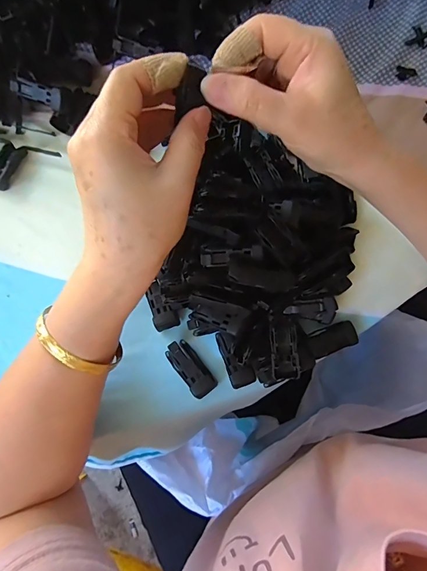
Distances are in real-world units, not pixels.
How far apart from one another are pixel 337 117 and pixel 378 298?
0.546 ft

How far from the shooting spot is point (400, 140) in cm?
33.7

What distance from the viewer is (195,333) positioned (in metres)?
0.31

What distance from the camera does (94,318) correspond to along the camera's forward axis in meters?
0.21

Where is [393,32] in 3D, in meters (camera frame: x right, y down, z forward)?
(0.182, -0.256, 0.363)

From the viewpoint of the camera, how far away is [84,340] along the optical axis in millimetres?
219

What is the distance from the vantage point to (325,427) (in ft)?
1.35

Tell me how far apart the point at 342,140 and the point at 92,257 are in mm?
157

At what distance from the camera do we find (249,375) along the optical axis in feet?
0.97

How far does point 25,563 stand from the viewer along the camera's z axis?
20.9cm

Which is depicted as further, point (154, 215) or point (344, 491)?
point (344, 491)

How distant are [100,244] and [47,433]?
0.13 metres

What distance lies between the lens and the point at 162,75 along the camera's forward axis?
0.19 metres

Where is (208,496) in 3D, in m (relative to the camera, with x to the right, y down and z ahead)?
(-0.005, 0.213, 0.386)

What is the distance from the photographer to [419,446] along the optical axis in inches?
13.41

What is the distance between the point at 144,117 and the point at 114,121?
47 mm

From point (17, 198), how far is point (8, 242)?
42 mm

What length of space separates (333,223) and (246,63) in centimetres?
13.9

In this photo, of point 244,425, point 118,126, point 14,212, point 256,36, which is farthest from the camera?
point 244,425

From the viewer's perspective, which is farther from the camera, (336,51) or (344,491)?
(344,491)

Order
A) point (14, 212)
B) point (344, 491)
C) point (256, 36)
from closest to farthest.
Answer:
point (256, 36) → point (344, 491) → point (14, 212)

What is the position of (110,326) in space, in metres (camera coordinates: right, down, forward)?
(-0.060, 0.024, 0.220)

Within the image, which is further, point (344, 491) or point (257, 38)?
point (344, 491)
